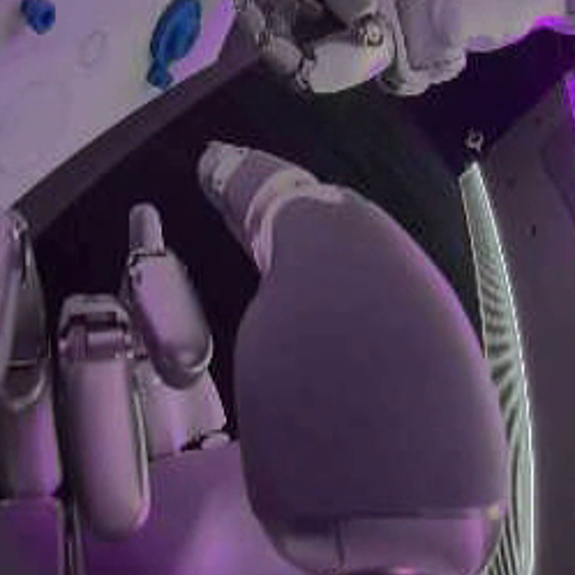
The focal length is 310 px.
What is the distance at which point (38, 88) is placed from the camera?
0.431 feet

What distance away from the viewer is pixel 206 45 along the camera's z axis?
34.0 centimetres

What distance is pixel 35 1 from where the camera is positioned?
0.271 ft

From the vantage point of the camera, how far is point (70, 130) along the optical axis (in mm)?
192

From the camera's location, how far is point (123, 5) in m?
0.157

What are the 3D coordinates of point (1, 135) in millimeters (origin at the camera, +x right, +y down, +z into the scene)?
(-166, -72, 122)

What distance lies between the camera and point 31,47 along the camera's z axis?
0.106 meters

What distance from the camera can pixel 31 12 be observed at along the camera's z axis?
83 mm

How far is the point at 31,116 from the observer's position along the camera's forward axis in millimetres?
140

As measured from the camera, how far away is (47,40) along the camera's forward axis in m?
0.114
